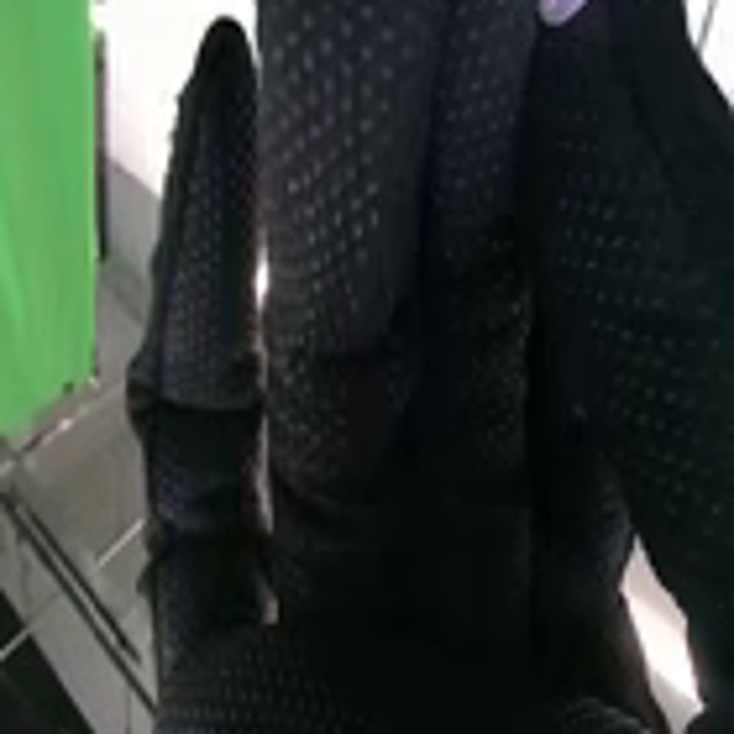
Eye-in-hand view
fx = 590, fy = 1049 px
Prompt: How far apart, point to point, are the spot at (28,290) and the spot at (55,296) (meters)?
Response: 0.06

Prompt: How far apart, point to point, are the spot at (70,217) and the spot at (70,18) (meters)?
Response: 0.27

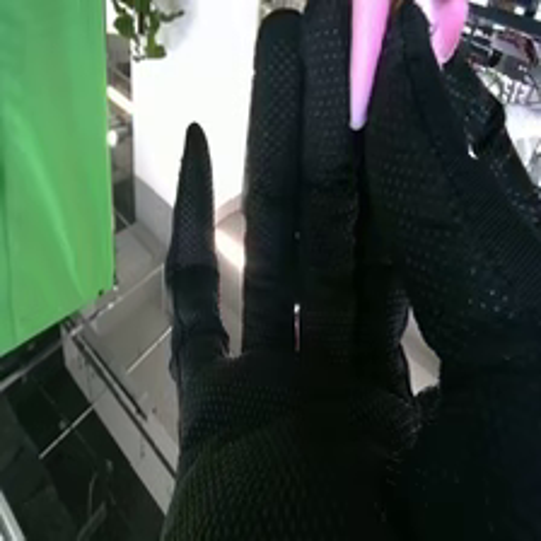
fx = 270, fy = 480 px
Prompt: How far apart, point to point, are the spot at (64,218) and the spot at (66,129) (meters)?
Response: 0.24

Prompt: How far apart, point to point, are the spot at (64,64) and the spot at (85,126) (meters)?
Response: 0.16

